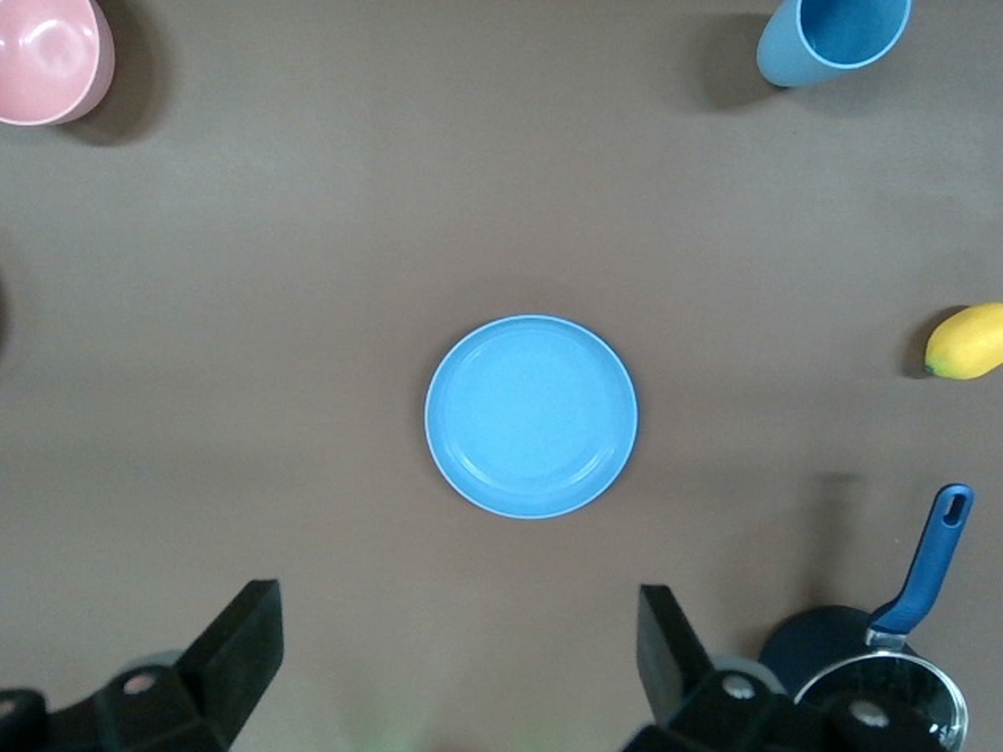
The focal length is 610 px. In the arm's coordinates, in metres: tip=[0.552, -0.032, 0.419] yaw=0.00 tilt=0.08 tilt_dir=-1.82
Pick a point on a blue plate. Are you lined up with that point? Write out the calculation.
Blue plate: at (530, 408)
Going straight down, the gripper lands at: (497, 358)
Error right in the picture ≈ 0.030 m
Error up in the picture ≈ -0.049 m
Picture right, in the arm's axes = (cos(yaw), sin(yaw)) = (cos(0.00), sin(0.00)) = (1.000, 0.000)
Picture up, in the arm's axes = (-sin(yaw), cos(yaw)) = (0.000, 1.000)
Move = error right × picture right + error up × picture up = 0.030 × (1.000, 0.000) + (-0.049) × (0.000, 1.000) = (0.030, -0.049) m
Goal = tip + move = (0.552, -0.032) + (0.030, -0.049) = (0.582, -0.081) m
Length of the move = √(0.030² + (-0.049)²) = 0.057 m
Lined up (within 0.02 m)? 0.057 ≥ 0.02, so no
